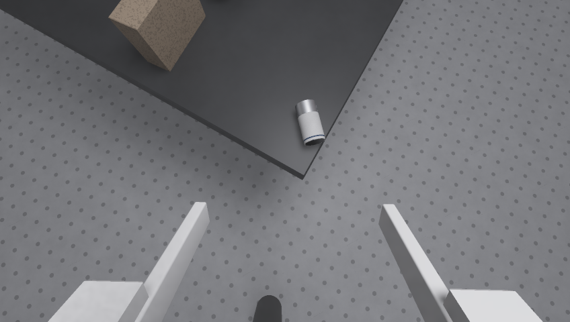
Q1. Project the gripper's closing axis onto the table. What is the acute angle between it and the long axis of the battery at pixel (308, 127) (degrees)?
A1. 77

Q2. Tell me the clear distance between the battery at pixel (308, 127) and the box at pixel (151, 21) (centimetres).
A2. 17.2

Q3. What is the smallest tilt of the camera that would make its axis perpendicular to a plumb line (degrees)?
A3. 78

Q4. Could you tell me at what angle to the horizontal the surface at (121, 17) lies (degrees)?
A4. 1

